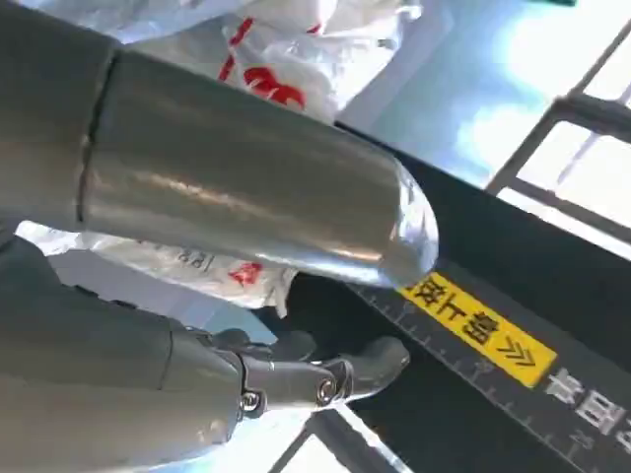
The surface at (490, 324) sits 8.9 inches from the camera.
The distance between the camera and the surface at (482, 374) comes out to 8.6 inches.
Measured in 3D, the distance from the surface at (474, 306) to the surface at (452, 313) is 0.5 inches.
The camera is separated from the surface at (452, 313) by 9.3 inches.
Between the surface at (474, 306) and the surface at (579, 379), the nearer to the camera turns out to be the surface at (579, 379).
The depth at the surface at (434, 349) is 9.1 inches.
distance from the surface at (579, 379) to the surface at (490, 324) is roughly 1.8 inches
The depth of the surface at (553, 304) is 8.6 inches.
